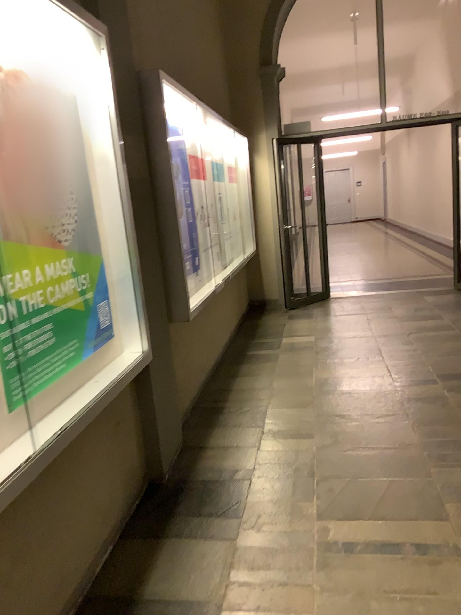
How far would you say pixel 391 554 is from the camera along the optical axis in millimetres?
2016

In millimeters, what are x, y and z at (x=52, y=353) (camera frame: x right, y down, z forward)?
(-625, 185, 1802)

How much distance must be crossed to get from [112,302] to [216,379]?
2.03 meters

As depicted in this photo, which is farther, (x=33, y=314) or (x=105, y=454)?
(x=105, y=454)

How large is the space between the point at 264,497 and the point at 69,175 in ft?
5.69

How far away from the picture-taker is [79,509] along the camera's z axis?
197 centimetres

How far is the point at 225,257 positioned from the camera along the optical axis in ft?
16.0

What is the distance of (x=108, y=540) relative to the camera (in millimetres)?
2209

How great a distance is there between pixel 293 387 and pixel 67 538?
2312 millimetres

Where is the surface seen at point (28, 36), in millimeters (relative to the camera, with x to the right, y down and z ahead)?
(-694, -915, 1763)

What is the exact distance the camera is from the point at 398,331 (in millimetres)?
4926

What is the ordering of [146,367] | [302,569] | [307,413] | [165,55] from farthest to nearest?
[165,55]
[307,413]
[146,367]
[302,569]

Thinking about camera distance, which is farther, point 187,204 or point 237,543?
point 187,204

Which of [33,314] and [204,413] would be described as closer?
[33,314]

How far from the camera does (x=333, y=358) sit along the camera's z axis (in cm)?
444

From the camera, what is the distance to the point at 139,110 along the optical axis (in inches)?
106

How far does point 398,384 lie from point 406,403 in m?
0.34

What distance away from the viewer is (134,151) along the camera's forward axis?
258cm

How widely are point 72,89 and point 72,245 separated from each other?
0.64 meters

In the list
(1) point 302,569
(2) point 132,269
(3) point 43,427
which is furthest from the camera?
(2) point 132,269

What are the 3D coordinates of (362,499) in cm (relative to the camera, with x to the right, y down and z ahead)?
(63, 93, 239)

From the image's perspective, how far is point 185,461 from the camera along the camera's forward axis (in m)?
2.95

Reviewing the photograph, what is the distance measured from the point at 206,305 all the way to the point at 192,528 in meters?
2.08
